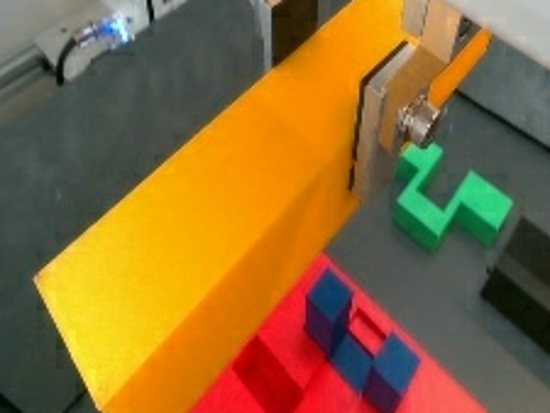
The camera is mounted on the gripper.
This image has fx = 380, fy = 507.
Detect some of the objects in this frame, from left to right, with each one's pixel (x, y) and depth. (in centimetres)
1. dark blue block: [328, 304], 33.2 cm
2. dark blue block: [350, 358], 37.5 cm
3. green block: [477, 206], 47.9 cm

